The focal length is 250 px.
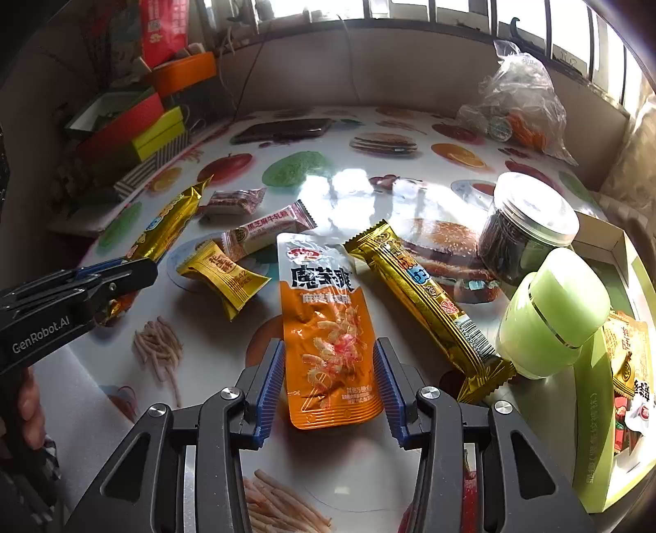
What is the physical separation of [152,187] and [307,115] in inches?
12.88

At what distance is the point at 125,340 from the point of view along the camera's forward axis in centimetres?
15.5

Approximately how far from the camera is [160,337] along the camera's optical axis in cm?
15.6

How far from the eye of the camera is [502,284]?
0.152m

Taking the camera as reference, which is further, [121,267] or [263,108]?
[263,108]

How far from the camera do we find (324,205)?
0.734 feet

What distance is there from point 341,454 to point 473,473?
0.072 m

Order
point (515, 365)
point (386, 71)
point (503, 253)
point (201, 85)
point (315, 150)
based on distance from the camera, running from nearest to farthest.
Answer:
point (515, 365), point (503, 253), point (315, 150), point (386, 71), point (201, 85)

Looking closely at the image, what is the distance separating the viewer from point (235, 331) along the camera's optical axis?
15.4 cm

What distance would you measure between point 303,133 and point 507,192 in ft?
1.034

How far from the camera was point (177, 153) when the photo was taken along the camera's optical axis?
0.429m

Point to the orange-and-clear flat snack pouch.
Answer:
(328, 320)

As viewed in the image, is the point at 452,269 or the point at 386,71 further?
the point at 386,71

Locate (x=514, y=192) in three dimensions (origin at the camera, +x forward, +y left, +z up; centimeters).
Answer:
(12.5, -12.3, 5.7)

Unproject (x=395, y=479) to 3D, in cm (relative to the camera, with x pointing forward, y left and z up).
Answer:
(9.2, -3.4, -9.9)

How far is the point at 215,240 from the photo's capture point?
0.197 meters

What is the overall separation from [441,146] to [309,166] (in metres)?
0.193

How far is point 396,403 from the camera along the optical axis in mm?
75
